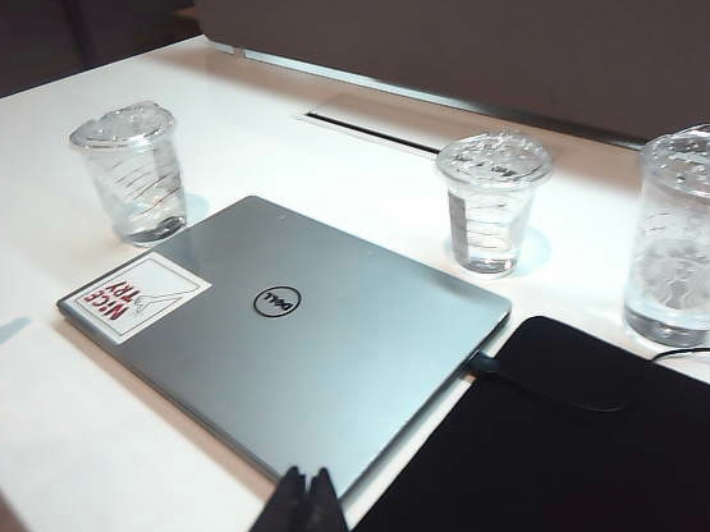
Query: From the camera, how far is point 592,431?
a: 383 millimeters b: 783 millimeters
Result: a
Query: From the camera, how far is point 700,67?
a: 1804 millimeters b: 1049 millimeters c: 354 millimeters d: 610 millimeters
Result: d
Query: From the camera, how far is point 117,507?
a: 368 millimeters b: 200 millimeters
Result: a
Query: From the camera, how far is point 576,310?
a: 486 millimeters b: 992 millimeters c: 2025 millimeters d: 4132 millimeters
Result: a
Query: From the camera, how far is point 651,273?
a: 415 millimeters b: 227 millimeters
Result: a
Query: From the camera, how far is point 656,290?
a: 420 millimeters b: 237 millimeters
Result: a
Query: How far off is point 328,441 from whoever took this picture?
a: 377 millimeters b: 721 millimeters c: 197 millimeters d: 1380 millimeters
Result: a
